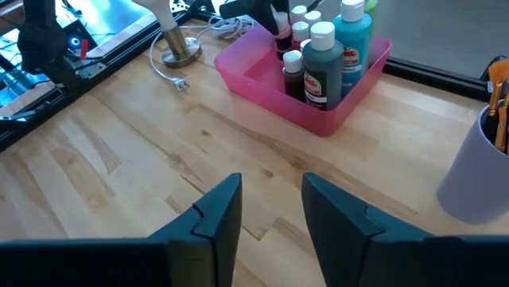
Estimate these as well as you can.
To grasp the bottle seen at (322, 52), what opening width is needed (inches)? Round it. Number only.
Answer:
2
